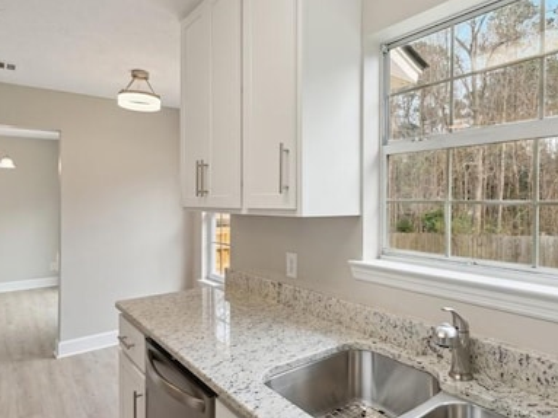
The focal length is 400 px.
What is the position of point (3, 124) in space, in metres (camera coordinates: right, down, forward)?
(-2.33, -0.73, 3.59)

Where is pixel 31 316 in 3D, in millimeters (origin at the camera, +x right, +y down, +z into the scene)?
(-2951, 1285, 5122)

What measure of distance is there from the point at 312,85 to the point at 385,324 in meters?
0.91

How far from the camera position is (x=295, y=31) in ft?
4.62

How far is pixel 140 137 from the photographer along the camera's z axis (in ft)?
14.1

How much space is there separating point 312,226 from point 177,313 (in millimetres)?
723

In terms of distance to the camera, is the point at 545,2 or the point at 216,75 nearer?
the point at 545,2

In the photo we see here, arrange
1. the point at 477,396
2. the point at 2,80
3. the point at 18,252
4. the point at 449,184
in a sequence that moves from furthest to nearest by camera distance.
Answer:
the point at 18,252
the point at 2,80
the point at 449,184
the point at 477,396

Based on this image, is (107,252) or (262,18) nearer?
(262,18)

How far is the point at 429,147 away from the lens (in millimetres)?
1443

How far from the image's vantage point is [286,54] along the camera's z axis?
1.44 m

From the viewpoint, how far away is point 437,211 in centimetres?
145

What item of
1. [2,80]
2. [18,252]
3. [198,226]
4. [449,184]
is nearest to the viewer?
[449,184]

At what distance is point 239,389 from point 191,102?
1.46 metres

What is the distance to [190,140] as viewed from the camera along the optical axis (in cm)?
213

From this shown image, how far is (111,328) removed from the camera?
4.11 m

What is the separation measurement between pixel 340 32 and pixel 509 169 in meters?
0.80

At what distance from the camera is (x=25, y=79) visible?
3493mm

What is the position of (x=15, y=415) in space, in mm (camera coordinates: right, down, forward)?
(-1715, 1352, 2829)

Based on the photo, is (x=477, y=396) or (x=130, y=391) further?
(x=130, y=391)

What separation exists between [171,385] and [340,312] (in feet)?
2.25

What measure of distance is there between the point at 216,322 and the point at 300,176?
29.4 inches

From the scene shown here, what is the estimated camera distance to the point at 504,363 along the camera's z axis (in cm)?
112
